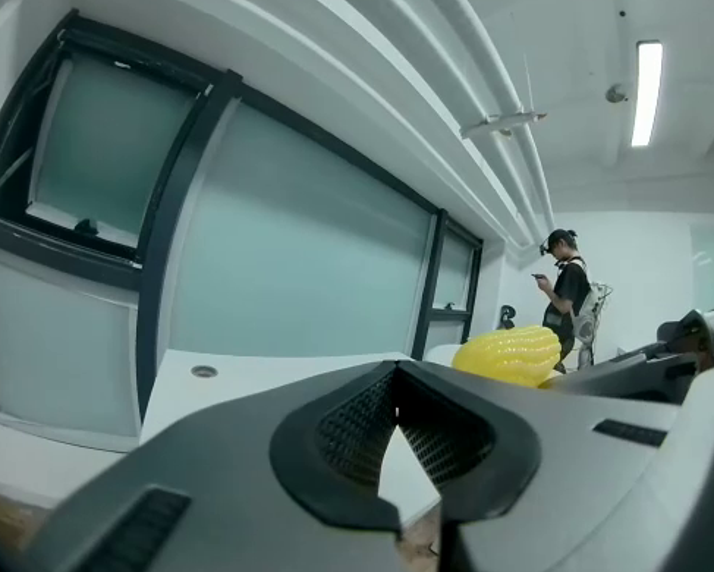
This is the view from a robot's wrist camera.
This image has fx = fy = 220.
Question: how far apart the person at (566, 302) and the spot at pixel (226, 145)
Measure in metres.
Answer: About 1.97 m.

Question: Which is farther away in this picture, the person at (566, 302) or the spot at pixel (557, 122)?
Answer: The spot at pixel (557, 122).

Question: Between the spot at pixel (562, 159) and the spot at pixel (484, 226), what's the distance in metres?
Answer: About 2.06 m.

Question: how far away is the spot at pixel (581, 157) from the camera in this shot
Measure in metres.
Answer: About 1.74 m.

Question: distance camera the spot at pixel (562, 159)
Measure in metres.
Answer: About 1.95 m.

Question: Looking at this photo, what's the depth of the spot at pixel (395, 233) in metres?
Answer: About 1.44 m.

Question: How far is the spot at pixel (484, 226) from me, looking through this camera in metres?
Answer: About 1.73 m.

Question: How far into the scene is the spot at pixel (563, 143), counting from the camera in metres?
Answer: About 1.68 m.

